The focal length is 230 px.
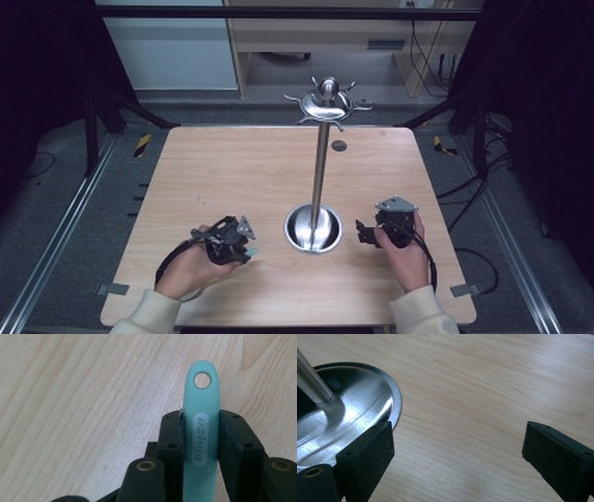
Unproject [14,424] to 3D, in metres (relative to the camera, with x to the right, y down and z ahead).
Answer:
(-0.091, 0.005, 0.168)

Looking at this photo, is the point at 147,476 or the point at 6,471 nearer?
the point at 147,476

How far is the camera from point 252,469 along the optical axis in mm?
73

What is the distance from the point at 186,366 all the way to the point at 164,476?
0.10 m

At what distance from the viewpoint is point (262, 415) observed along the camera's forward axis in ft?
0.45

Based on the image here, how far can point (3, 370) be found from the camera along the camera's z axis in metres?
0.17

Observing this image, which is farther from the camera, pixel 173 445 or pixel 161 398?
pixel 161 398

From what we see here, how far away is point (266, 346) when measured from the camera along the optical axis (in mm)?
139

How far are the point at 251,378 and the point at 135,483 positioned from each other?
111 mm

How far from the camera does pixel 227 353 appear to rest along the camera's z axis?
14.3 cm

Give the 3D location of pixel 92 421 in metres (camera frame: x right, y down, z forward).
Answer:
(-0.036, 0.002, 0.157)

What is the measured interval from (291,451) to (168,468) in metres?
0.10

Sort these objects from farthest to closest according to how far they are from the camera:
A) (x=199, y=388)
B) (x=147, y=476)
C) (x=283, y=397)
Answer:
1. (x=283, y=397)
2. (x=199, y=388)
3. (x=147, y=476)

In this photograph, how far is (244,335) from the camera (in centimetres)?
14.2

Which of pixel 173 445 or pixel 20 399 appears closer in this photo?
pixel 173 445

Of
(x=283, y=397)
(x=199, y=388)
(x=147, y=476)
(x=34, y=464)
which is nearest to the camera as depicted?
(x=147, y=476)

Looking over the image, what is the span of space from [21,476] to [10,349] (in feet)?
0.29

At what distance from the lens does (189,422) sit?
10.6 centimetres

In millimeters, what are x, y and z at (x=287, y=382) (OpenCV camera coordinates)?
(89, -23, 135)

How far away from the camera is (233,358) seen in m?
0.14

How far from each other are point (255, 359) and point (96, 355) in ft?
0.35

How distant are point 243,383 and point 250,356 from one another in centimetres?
1.9

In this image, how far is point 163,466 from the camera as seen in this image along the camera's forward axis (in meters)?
0.07
